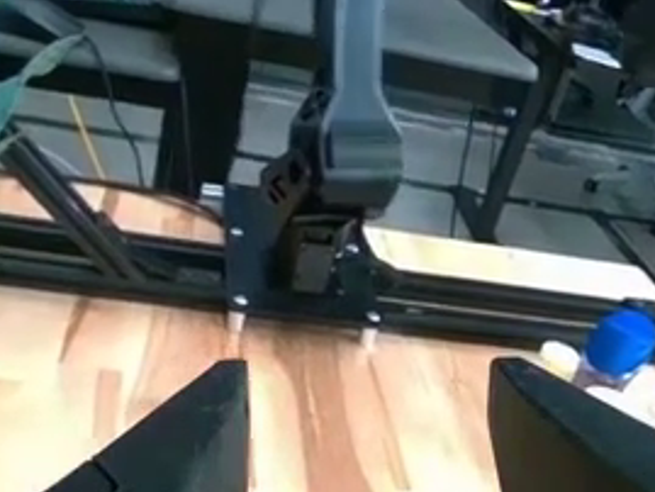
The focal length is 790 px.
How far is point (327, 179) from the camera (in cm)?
55.0
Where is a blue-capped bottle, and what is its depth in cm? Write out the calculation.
Location: (624, 337)
Edges: (587, 338), (641, 365)
Size in the image = √((641 − 587)² + (365 − 338)²) = 60 px
Actual size ≈ 4.0 cm
Distance from the camera = focal length × actual size ÷ size in the image = 790 × 4.0 ÷ 60 = 52.7 cm
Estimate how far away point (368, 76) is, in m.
0.558
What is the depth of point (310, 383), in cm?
56.6
